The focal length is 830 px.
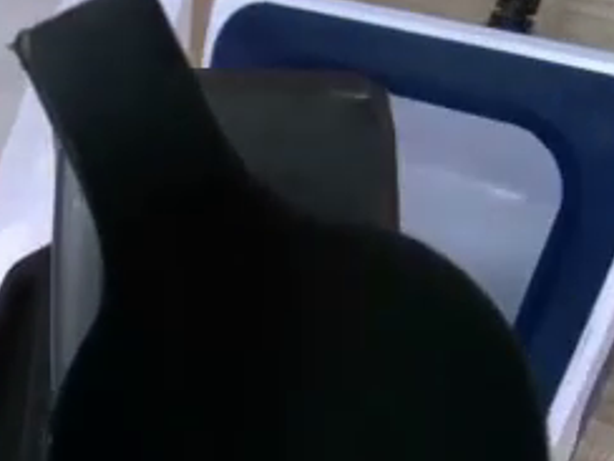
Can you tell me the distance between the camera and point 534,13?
223 millimetres

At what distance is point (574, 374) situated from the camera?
16.8 cm

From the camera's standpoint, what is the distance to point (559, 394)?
168mm

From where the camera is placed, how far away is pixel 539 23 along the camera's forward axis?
226mm

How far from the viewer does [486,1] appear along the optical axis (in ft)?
0.746

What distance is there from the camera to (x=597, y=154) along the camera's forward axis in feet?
0.546

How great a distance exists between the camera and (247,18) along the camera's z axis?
18.2 centimetres
